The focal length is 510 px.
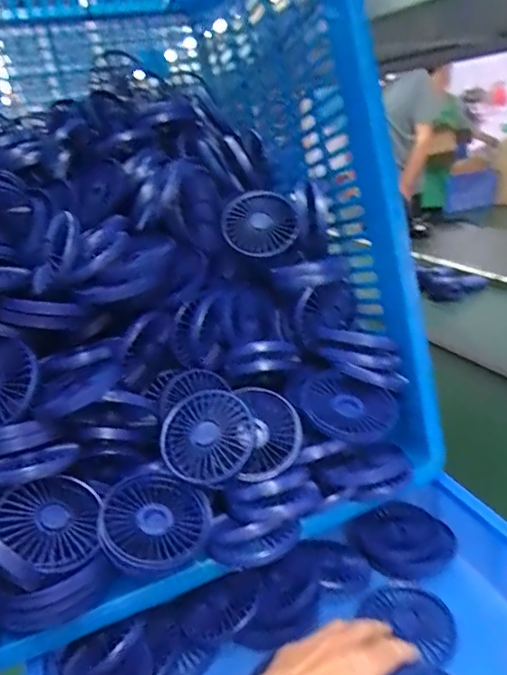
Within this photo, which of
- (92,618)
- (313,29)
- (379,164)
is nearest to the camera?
(92,618)

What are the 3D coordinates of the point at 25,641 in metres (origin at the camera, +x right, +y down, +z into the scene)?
(-0.181, 0.242, 0.408)

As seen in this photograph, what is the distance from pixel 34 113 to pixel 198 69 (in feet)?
0.893

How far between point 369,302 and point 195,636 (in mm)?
383

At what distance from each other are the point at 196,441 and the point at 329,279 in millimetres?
228

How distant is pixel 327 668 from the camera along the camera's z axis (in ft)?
1.207

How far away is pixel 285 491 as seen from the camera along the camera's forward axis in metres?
0.450

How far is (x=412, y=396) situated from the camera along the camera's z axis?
52.2 cm

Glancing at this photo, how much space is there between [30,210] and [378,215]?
34.4 centimetres

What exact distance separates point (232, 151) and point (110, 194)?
18.1 cm

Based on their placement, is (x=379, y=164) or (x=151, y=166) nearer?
(x=379, y=164)

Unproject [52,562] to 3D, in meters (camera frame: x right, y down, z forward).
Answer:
(-0.157, 0.176, 0.402)

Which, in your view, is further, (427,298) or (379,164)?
(427,298)

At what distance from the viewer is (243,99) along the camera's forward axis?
28.85 inches

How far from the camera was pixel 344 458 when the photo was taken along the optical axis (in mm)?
524

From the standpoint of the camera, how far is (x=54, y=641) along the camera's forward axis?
417 mm

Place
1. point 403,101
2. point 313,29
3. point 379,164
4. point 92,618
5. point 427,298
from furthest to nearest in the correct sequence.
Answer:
point 403,101 → point 427,298 → point 313,29 → point 379,164 → point 92,618

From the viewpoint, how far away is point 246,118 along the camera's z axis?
0.734 m

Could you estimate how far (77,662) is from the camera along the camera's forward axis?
447mm

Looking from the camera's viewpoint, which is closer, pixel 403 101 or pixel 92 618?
pixel 92 618

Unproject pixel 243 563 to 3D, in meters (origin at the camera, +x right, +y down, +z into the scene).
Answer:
(-0.008, 0.194, 0.441)

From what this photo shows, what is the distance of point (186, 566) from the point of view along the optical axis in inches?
17.85

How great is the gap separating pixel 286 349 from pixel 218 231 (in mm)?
156
